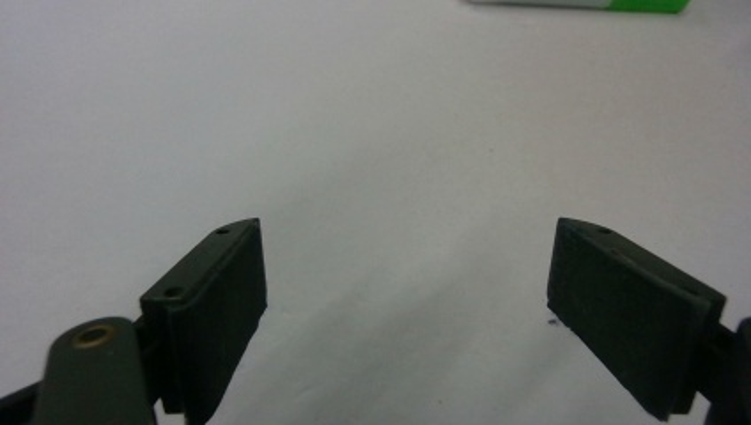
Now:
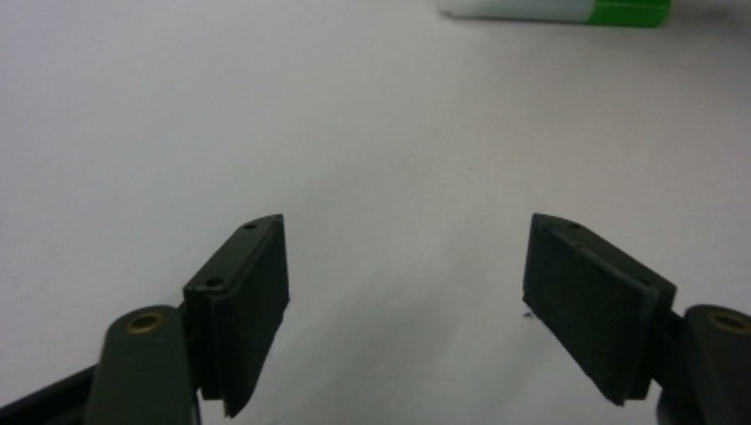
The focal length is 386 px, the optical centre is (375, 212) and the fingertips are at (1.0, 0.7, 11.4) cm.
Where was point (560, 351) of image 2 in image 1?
[592, 359]
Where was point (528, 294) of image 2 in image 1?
[554, 301]
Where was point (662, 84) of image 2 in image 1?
[684, 69]
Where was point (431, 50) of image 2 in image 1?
[451, 35]
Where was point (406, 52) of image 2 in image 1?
[425, 37]
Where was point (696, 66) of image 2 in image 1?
[719, 51]
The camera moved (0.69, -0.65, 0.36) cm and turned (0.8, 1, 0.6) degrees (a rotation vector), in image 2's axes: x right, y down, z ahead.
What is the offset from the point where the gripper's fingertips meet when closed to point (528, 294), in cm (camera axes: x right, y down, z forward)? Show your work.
In image 1: (554, 301)
Lens distortion: small
With the camera's turn undone = (554, 301) rotated by (-0.8, -1, -0.6) degrees = (547, 304)
Shift in x = 547 - 528 = 19 px
Pixels from centre = 547 - 375 = 172 px
Depth = (focal length · move right - pixels from centre · move ahead) / shift = (386 · 0.69 - 172 · 0.36) / 19 = (266.34 - 61.92) / 19 = 204.42 / 19 = 10.8 cm
Right of the camera = (x - centre x) · depth / focal length = (528 - 375) · 10.8 / 386 = 4.3 cm
Down from the camera = (y - centre y) · depth / focal length = (294 - 212) · 10.8 / 386 = 2.3 cm
Offset = (right, down, depth) - fingertips = (4.3, 2.3, 10.8) - (1.0, 0.7, 11.4) = (3.3, 1.6, -0.6) cm
Is that point where the fingertips would close? maybe
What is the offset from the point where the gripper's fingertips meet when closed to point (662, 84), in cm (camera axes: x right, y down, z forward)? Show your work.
In image 1: (684, 69)
Lens distortion: small
With the camera's turn undone = (684, 69) rotated by (-0.8, -1, -0.6) degrees = (670, 74)
Shift in y = 74 - 84 = -10 px
Pixels from centre = 74 - 212 = -138 px
Depth = (focal length · move down - pixels from centre · move ahead) / shift = (386 · (-0.65) - (-138) · 0.36) / (-10) = (-250.9 - (-49.68)) / (-10) = -201.22 / (-10) = 20.1 cm
Right of the camera ≈ 15.1 cm
Down from the camera ≈ -6.8 cm
Offset = (right, down, depth) - fingertips = (15.1, -6.8, 20.1) - (1.0, 0.7, 11.4) = (14.1, -7.5, 8.7) cm
Is that point where the fingertips would close? no
